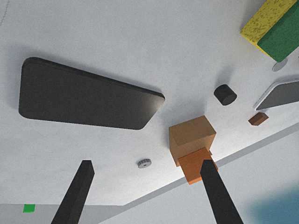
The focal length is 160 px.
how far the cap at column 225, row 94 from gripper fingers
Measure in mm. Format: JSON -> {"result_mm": 176}
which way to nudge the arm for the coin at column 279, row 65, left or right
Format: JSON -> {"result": "right"}
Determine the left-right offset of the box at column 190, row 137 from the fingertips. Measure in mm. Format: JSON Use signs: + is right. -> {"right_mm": 74}
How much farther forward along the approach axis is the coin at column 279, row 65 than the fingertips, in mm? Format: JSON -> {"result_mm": 170}
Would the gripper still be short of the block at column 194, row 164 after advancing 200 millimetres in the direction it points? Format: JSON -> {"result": false}
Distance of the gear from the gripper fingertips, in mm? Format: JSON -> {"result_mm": 259}
